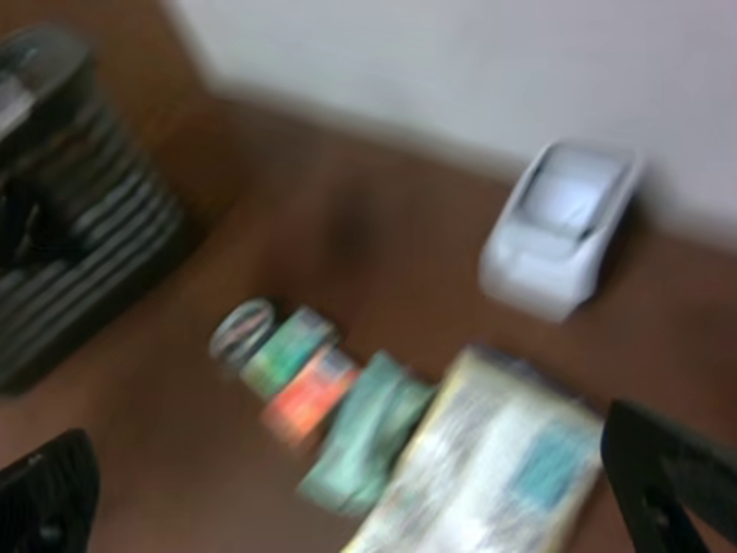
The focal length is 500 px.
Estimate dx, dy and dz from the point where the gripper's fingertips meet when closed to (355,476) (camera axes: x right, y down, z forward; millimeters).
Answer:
(-4, 125, 301)

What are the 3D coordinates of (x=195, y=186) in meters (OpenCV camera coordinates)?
(-0.277, -0.144, 0.777)

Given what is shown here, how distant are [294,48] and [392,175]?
25.1cm

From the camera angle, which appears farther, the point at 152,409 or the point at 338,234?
the point at 338,234

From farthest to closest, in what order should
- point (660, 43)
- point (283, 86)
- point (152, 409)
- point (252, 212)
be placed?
1. point (283, 86)
2. point (252, 212)
3. point (152, 409)
4. point (660, 43)

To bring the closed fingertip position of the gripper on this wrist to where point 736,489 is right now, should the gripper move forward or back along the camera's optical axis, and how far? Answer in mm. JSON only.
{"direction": "back", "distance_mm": 26}

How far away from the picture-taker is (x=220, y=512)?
439 millimetres

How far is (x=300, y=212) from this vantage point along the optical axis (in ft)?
2.183

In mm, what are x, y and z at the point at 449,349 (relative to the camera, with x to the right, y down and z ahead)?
(75, 69, 481)

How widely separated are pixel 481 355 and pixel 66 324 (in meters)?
0.490

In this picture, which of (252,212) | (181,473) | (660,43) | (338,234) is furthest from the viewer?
(252,212)

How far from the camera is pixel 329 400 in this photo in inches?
17.72

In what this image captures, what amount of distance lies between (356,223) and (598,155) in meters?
0.275

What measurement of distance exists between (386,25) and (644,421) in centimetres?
56.9

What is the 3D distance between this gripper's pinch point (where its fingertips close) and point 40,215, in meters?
0.307

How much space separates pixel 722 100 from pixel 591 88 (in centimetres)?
9.9

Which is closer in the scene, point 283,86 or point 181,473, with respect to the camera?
point 181,473

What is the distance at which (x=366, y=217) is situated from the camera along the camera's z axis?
62.4 centimetres

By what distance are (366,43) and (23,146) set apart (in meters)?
0.397

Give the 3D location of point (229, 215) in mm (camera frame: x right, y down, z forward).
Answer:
(-201, -87, 704)

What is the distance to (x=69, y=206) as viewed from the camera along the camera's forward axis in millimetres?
510

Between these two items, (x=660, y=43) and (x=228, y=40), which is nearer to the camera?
(x=660, y=43)

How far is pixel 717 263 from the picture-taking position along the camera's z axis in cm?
46.3

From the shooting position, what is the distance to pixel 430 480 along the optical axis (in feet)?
1.220

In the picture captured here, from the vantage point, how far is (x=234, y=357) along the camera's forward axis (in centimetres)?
51.7

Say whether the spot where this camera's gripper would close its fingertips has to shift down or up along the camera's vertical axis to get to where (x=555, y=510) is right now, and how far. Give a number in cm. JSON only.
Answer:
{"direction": "down", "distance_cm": 12.4}

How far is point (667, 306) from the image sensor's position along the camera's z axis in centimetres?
45.0
